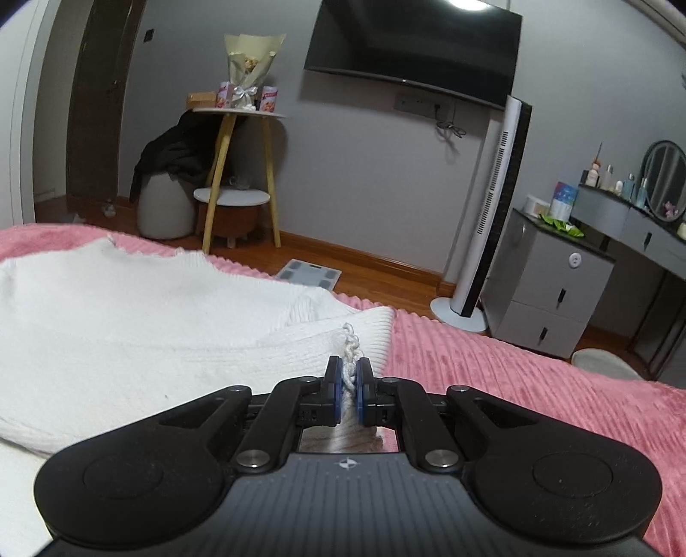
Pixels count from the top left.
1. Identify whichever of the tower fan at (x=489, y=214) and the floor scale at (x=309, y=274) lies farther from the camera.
The floor scale.
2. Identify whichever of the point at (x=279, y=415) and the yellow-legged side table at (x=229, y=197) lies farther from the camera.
The yellow-legged side table at (x=229, y=197).
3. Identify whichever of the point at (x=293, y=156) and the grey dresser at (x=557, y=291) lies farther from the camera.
The point at (x=293, y=156).
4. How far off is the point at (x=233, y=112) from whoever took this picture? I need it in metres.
1.148 metres.
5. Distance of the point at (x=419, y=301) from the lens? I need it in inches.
58.8 inches.
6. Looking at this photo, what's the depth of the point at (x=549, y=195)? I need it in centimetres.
121.8 centimetres.
